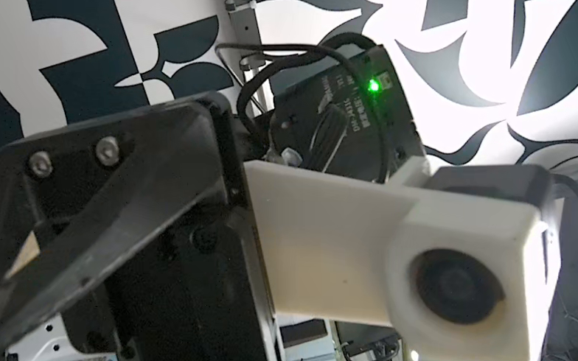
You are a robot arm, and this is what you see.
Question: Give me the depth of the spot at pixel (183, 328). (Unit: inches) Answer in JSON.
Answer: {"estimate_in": 6.3}

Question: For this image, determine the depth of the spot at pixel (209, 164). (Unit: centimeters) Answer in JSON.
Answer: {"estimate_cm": 12.7}

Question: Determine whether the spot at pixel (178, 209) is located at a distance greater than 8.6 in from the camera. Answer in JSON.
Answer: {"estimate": false}

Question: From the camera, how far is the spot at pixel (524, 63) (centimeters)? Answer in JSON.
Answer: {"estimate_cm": 76.2}

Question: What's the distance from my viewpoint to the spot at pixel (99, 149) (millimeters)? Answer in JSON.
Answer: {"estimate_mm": 129}

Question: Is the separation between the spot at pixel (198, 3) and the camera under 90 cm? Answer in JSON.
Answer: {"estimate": true}

